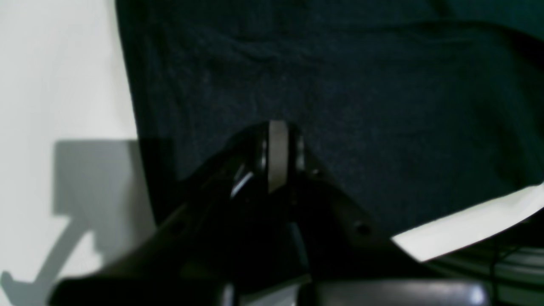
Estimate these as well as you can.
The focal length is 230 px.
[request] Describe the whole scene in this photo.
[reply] A dark piece of fabric lies spread over a pale surface, with some folds near its upper and right edges. A dark gripper reaches in from the bottom of the view, over the fabric. A shadow falls on the pale surface at the left.
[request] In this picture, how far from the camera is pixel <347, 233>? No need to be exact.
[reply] around 61 millimeters
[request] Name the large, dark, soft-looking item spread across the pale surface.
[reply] A piece of cloth
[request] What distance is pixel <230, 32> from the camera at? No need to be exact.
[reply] around 127 millimeters
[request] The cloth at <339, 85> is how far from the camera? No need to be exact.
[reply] around 136 millimeters
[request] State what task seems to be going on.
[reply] Handling a cloth, perhaps folding it
